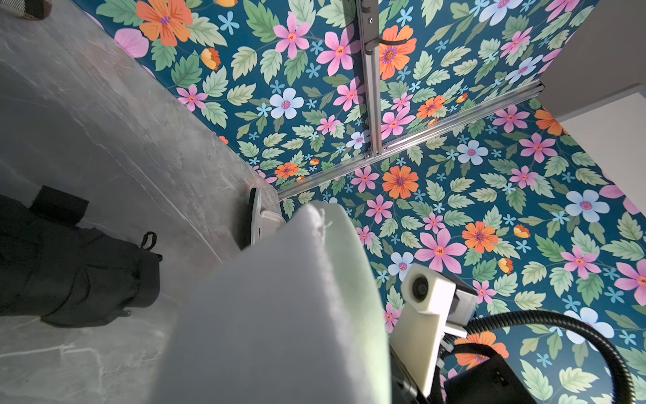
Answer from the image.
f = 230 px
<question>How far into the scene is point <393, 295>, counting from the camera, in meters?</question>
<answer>0.713 meters.</answer>
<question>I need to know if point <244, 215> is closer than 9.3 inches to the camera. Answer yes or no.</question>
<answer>No.</answer>
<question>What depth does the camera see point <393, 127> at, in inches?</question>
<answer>29.8 inches.</answer>
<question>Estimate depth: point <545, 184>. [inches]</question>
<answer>26.7 inches.</answer>
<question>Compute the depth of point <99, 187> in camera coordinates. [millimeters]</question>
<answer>252 millimeters.</answer>
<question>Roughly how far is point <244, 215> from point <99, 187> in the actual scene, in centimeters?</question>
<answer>31.5 centimeters.</answer>
